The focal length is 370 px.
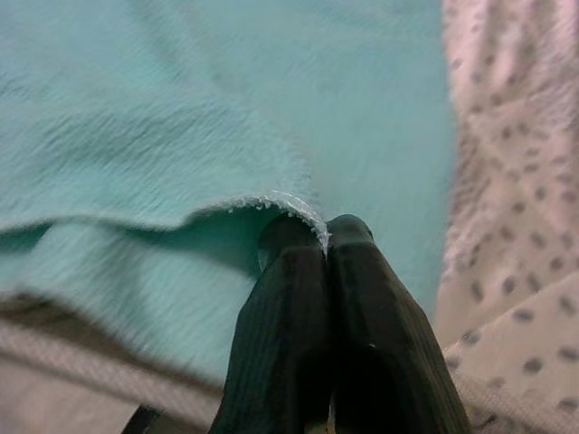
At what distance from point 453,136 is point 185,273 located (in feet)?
0.53

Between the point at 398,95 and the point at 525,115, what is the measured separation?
0.08 meters

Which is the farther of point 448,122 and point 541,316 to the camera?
point 448,122

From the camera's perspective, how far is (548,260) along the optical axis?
170 millimetres

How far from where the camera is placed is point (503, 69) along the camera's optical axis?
0.23m

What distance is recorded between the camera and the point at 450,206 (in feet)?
0.56

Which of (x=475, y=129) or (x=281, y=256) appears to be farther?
(x=475, y=129)

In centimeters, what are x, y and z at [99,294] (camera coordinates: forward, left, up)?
(8.4, 4.4, -1.8)

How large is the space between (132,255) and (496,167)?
17.9 centimetres

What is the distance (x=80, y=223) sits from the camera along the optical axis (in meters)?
0.09

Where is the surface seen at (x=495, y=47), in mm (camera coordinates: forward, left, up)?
(232, -131, 107)

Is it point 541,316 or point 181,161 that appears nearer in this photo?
point 181,161

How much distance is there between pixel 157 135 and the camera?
0.10 m

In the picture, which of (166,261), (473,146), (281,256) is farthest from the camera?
(473,146)

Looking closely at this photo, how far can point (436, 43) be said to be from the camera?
0.717ft

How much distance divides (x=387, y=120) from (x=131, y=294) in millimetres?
139

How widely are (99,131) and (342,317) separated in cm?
7.9

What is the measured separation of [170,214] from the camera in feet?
0.31

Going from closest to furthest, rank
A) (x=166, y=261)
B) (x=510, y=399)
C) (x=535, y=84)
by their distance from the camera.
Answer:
1. (x=166, y=261)
2. (x=510, y=399)
3. (x=535, y=84)

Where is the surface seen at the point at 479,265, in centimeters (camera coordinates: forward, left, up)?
(16.2, -8.4, -2.2)

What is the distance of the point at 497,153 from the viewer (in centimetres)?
19.4

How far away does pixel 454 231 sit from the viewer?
6.57 inches

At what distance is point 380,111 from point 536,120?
0.336 feet
